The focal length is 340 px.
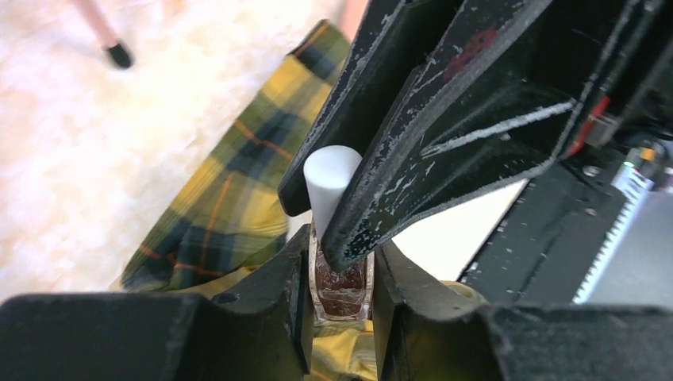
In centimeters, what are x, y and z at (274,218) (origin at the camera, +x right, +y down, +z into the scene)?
(-6.3, 2.6, 32.0)

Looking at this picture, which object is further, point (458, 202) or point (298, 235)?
point (298, 235)

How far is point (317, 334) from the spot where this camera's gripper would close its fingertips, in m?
0.139

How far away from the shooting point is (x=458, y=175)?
10.5cm

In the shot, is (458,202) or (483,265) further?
(483,265)

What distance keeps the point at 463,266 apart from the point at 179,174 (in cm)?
31.7

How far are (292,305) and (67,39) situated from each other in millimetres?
439

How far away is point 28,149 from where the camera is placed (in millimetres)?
326

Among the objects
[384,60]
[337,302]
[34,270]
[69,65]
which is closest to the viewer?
[384,60]

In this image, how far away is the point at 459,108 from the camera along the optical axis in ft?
0.281

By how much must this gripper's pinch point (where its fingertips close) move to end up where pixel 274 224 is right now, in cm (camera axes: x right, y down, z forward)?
(-6.3, 1.2, 17.2)

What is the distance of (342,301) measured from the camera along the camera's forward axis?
11.2 cm

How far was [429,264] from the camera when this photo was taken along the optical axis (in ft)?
1.222

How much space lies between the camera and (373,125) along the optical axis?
0.097 metres

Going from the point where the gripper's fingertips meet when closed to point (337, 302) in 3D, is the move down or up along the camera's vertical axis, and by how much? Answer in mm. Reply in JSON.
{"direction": "down", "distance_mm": 18}

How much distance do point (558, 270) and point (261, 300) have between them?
421 mm

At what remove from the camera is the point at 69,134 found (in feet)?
1.105

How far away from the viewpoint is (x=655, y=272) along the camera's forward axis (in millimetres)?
417

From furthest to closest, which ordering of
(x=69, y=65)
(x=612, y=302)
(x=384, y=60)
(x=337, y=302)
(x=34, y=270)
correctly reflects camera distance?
(x=612, y=302) > (x=69, y=65) > (x=34, y=270) > (x=337, y=302) > (x=384, y=60)

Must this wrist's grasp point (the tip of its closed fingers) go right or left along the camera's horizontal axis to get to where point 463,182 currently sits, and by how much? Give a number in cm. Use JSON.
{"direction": "right", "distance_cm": 3.7}

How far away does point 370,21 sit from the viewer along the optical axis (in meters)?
0.088

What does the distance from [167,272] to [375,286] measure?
0.725 feet

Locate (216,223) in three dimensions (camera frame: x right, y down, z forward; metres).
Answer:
(-0.109, 0.028, 0.296)

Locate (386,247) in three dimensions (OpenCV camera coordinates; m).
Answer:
(0.015, 0.019, 0.114)

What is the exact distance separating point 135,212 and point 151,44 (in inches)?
7.41

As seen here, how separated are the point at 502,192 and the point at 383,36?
1.235 feet

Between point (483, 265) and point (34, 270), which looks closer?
point (34, 270)
